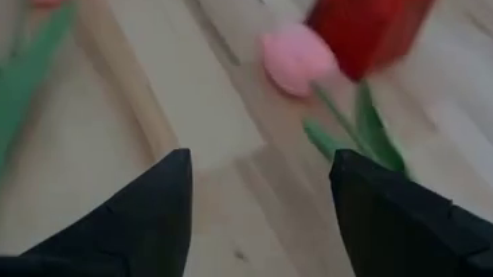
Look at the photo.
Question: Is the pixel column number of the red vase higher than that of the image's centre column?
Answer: yes

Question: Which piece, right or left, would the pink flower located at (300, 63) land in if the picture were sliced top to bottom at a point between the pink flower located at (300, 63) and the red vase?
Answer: left

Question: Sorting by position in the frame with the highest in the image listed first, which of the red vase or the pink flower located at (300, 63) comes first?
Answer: the red vase

